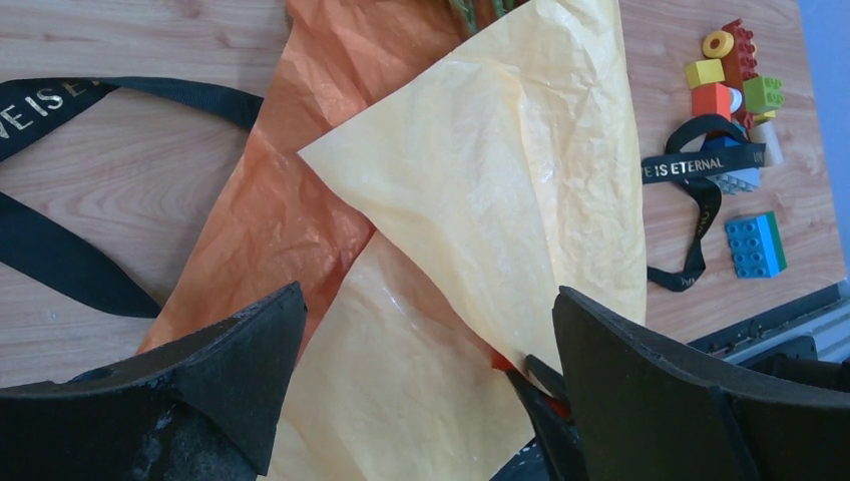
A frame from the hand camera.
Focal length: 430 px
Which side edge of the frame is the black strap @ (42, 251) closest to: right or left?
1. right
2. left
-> 2
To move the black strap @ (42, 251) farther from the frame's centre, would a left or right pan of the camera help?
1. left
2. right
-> 2
